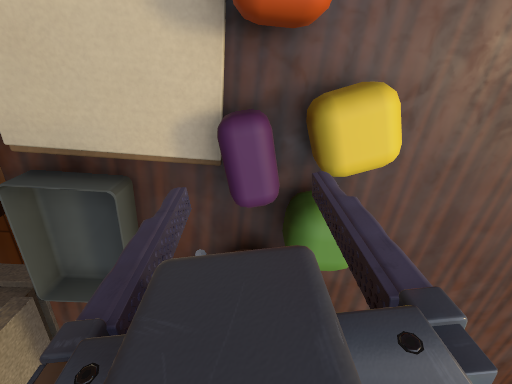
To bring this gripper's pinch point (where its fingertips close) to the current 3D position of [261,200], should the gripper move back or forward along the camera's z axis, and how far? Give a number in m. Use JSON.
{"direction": "forward", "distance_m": 0.121}

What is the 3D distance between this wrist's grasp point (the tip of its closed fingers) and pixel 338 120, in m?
0.130

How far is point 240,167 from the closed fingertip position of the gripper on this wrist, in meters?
0.105

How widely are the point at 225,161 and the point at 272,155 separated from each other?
0.167 feet

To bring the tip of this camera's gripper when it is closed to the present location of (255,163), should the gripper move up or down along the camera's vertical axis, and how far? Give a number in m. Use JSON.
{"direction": "up", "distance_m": 0.029}

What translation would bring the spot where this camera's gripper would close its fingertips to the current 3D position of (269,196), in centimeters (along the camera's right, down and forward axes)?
(1.9, 0.6, 12.0)

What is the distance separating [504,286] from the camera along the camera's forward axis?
0.441 meters

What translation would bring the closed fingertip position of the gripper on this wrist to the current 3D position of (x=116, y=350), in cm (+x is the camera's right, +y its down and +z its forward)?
(-2.8, 3.6, -11.1)

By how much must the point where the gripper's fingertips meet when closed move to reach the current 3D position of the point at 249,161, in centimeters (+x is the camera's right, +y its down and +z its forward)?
(-0.3, -3.1, 9.9)

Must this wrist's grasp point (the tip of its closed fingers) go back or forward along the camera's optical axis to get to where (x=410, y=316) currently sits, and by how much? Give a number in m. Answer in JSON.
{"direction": "back", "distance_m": 0.111}

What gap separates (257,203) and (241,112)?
0.331 feet

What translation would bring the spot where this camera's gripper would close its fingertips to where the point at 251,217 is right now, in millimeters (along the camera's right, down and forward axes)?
(-3, 37, 198)

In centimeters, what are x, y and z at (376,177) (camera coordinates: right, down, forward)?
(16.3, -2.0, 34.5)

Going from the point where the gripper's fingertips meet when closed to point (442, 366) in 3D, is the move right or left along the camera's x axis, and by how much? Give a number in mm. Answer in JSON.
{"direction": "right", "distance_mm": 39}

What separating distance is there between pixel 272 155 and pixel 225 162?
5.1 cm

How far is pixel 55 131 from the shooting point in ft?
0.981

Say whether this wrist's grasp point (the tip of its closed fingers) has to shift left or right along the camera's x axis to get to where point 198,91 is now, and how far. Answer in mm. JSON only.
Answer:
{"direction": "left", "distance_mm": 60}

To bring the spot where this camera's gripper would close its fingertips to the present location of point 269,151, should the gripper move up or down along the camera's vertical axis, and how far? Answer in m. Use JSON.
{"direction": "up", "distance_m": 0.042}

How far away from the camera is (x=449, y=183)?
0.352 meters

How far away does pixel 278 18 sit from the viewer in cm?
21.6
